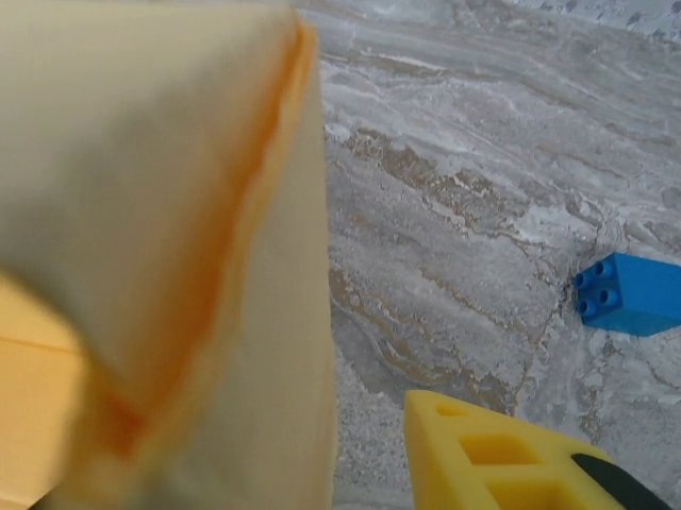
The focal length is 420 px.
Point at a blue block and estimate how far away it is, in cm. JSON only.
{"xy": [628, 292], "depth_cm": 20.6}
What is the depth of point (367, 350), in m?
0.206
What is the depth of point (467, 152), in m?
0.275
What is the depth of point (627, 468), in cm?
19.9
